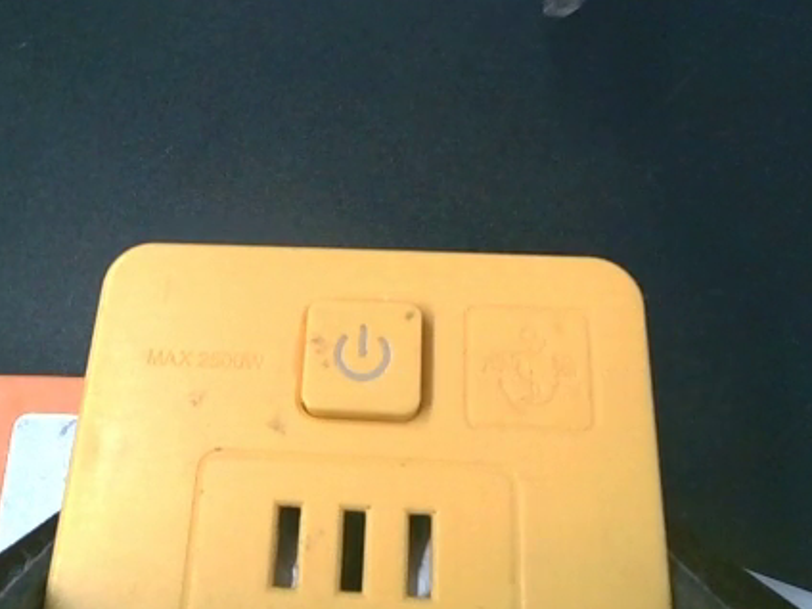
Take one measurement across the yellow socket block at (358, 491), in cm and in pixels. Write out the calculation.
True size: about 5.8 cm
Edge pixels: (67, 491), (659, 491)
Size in pixels = 659 - 67 = 592 px
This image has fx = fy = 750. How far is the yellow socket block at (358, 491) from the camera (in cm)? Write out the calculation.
Distance from the camera = focal length * true size / size in pixels = 750 * 5.8 / 592 = 7.3 cm
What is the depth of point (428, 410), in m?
0.075
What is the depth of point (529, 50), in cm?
19.5
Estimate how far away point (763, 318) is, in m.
0.164
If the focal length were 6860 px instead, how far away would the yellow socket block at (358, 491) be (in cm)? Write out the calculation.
Distance from the camera = focal length * true size / size in pixels = 6860 * 5.8 / 592 = 67.2 cm
